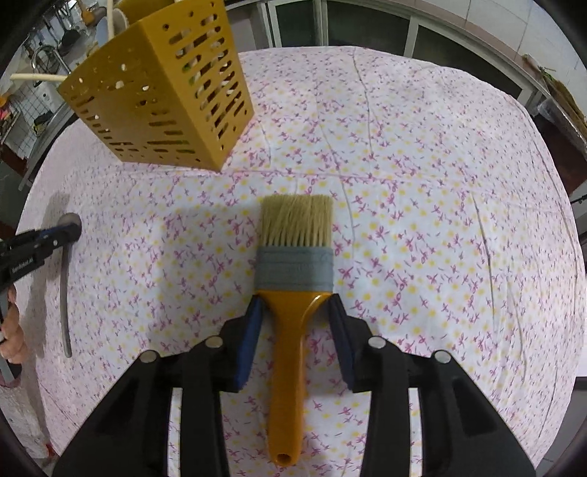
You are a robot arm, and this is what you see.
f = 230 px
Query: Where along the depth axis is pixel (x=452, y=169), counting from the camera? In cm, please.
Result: 14.0 cm
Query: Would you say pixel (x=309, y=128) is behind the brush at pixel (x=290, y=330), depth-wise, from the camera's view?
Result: yes
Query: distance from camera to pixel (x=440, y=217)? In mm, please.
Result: 129 mm
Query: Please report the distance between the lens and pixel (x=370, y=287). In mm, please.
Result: 122 mm
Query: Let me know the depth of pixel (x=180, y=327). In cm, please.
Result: 12.6 cm
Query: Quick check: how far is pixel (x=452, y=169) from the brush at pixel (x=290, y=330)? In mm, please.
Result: 166 mm
